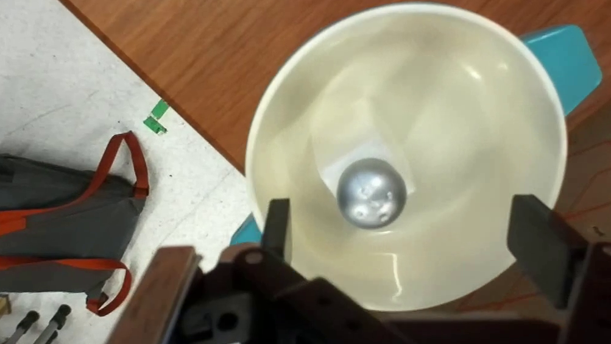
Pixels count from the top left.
| the white pot at (x=465, y=144) depth value | 21.9 cm |
| Distance (the spot at (x=445, y=174), the salt cellar at (x=370, y=189)) | 8.0 cm |
| estimated depth of the spot at (x=445, y=174) | 22.5 cm |
| depth at the spot at (x=152, y=207) | 104.7 cm |
| estimated depth of the spot at (x=572, y=153) | 25.1 cm |
| the salt cellar at (x=370, y=189) distance to camera | 16.2 cm |
| the spot at (x=494, y=294) depth (from camera) | 23.0 cm |
